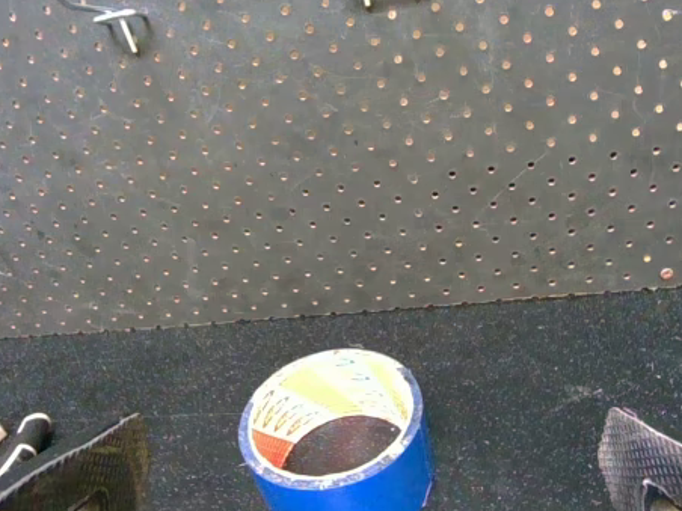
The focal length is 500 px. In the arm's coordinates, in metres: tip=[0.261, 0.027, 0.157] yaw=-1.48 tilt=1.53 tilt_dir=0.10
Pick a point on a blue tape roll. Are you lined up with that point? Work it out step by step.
Blue tape roll: pixel (340, 434)
Going straight down, the gripper lands: below the picture
Offset right in the picture ≈ -0.049 m
Offset up in the picture ≈ 0.131 m
Picture right, in the arm's axes = (cos(yaw), sin(yaw)) = (cos(-1.48), sin(-1.48)) = (0.091, -0.996)
Picture up, in the arm's axes = (-sin(yaw), cos(yaw)) = (0.996, 0.091)
Move = offset right * picture right + offset up * picture up = -0.049 * (0.091, -0.996) + 0.131 * (0.996, 0.091) = (0.126, 0.061) m
Target = tip + move = (0.261, 0.027) + (0.126, 0.061) = (0.387, 0.088) m
Length of the move = sqrt(0.126^2 + 0.061^2) = 0.140 m
Lined up (within 0.02 m)? 0.140 >= 0.02, so no
